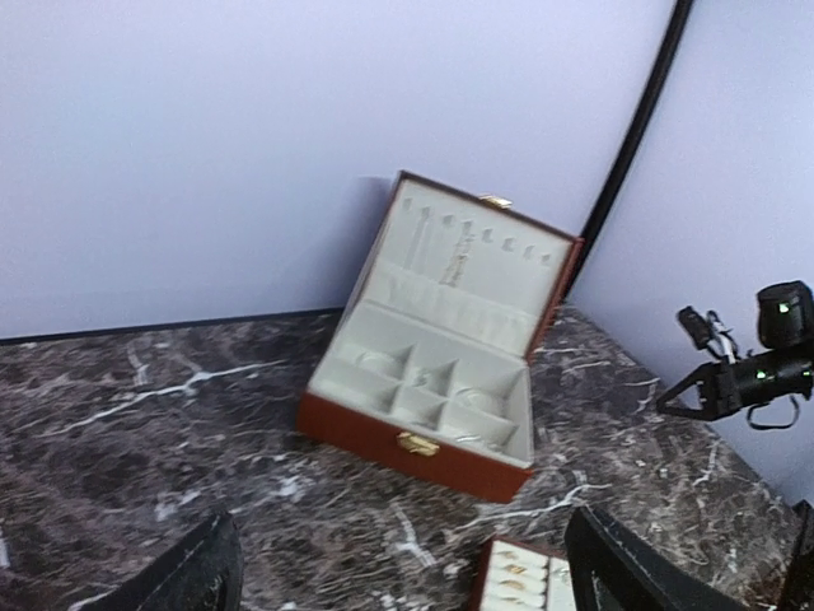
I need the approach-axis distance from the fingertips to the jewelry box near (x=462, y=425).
0.316 m
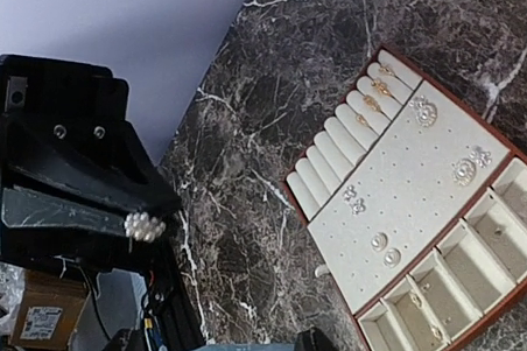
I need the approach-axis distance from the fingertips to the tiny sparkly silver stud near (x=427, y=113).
0.166 m
